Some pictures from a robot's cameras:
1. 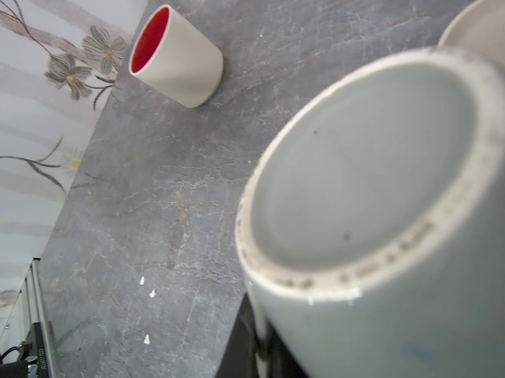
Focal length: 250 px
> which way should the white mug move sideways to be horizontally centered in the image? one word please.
right
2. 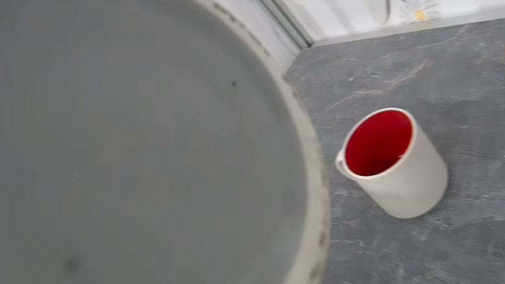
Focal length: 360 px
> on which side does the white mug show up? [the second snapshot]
right
